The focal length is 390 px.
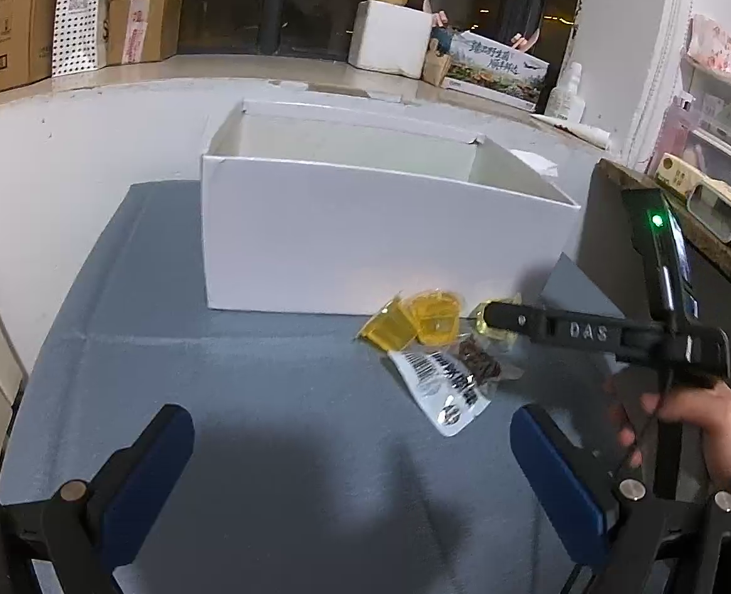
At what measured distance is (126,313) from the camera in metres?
0.253

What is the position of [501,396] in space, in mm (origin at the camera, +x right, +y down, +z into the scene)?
(100, 73, 264)

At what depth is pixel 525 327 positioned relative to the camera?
228 millimetres

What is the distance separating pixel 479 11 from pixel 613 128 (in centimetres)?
58.4

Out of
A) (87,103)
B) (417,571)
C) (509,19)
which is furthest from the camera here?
(509,19)

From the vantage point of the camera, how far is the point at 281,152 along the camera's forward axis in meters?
0.407

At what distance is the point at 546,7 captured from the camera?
2.754 feet

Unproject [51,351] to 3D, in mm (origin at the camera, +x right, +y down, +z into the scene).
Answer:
(-223, 40, 206)

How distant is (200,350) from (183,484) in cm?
9.9

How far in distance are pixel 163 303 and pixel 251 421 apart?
12.7cm

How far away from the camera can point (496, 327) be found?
25.5cm

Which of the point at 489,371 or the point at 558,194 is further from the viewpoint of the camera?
the point at 558,194

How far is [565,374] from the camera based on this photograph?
29.5 centimetres

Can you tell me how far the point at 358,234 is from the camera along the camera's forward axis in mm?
258

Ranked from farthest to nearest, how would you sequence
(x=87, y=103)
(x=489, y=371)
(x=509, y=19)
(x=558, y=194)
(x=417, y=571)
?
(x=509, y=19) > (x=87, y=103) > (x=558, y=194) > (x=489, y=371) > (x=417, y=571)

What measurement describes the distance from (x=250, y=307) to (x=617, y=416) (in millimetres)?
273

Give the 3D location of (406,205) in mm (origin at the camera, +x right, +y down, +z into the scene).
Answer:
(27, -60, 249)

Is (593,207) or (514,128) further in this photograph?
(593,207)

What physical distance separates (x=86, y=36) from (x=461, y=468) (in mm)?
902

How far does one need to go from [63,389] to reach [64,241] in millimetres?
448

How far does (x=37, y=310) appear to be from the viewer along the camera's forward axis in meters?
0.541

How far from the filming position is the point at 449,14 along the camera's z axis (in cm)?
91.2

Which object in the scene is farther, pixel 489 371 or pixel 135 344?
pixel 489 371
